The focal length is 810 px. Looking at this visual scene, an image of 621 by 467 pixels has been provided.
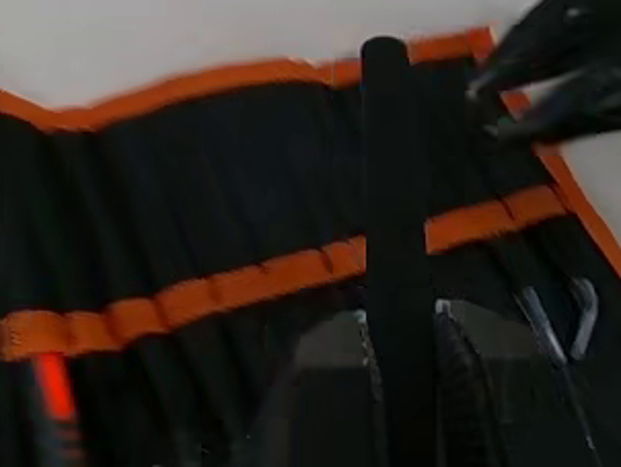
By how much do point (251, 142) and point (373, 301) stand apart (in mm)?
149

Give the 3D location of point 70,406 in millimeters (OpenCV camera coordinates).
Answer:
(-54, 39, 183)

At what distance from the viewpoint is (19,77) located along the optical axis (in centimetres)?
24.0

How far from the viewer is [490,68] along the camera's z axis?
0.674ft

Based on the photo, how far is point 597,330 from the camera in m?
0.232

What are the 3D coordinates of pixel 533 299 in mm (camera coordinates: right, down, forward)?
(65, 19, 234)

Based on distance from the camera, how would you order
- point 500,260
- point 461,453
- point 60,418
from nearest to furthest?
point 461,453
point 60,418
point 500,260

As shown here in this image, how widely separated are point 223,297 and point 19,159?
65 mm

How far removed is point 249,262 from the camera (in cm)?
21.8

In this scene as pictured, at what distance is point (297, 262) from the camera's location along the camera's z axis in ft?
0.727

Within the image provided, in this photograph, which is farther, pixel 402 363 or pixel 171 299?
pixel 171 299

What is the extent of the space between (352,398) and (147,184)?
0.540ft

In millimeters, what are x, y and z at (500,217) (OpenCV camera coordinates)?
(58, -5, 247)

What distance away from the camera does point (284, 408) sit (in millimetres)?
69

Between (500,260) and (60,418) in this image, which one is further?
(500,260)

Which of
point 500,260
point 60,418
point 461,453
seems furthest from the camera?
point 500,260

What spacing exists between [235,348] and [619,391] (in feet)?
0.352

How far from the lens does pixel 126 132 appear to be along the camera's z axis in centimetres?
23.2

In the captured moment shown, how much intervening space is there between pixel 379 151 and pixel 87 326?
107 millimetres

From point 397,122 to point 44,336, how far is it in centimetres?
10.8

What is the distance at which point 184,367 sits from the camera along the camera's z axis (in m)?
0.199

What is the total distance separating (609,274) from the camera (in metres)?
0.243
